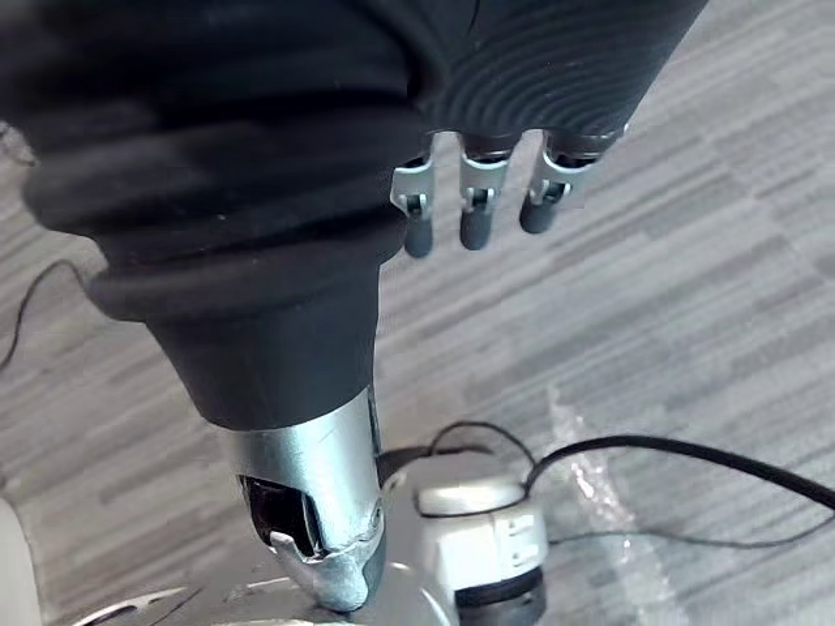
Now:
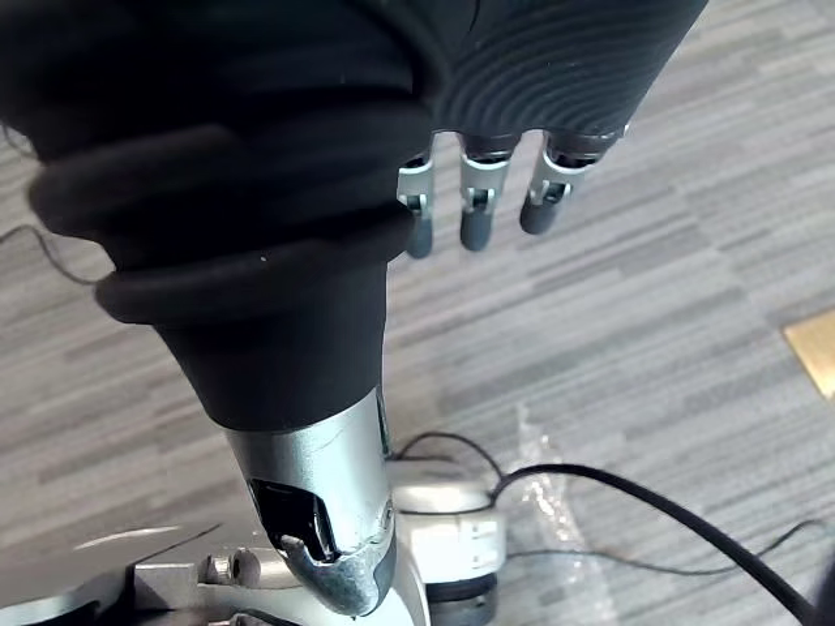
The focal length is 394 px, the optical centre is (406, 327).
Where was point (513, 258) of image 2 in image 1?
[529, 236]
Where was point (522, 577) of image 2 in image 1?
[569, 561]
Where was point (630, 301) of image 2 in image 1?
[661, 264]
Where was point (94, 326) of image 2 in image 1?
[133, 350]
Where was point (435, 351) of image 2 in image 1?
[457, 339]
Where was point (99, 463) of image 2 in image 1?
[152, 478]
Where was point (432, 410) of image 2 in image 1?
[459, 400]
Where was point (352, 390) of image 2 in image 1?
moved
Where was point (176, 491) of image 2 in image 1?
[224, 499]
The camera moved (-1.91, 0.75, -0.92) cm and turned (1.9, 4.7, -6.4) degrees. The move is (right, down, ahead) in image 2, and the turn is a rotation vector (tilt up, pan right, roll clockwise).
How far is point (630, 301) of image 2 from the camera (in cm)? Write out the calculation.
Same point in image 1: (661, 264)
Lens distortion: small
Corrected for the turn = (661, 264) rotated by (-1.9, -4.7, 6.4) degrees = (621, 306)
Disparity in x = 621 - 630 = -9 px, too small to triangulate
Depth ≈ 57.6 cm
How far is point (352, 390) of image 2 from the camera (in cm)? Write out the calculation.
Same point in image 1: it moved, so can't triangulate
Depth ≈ 13.4 cm
